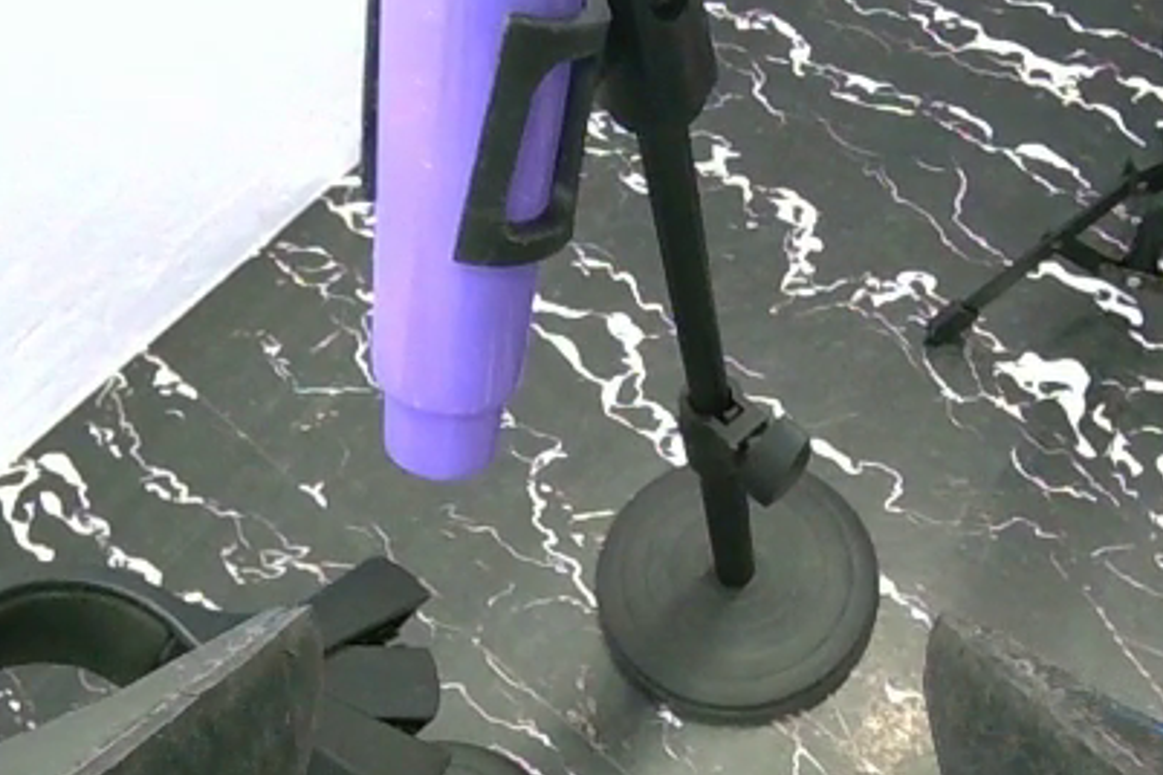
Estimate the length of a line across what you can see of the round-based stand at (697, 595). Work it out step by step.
Real span: about 11.2 cm
Edges: (596, 591), (876, 604)
Span in the image = sqrt((876 - 596)^2 + (604 - 591)^2) = 280 px
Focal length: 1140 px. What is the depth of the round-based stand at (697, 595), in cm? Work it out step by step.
Depth = focal length * real span / span in the image = 1140 * 11.2 / 280 = 45.6 cm
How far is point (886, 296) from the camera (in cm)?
52.9
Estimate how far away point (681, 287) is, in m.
0.29
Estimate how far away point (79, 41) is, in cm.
45.6
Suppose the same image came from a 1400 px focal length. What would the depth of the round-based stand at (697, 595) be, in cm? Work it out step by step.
Depth = focal length * real span / span in the image = 1400 * 11.2 / 280 = 56.0 cm
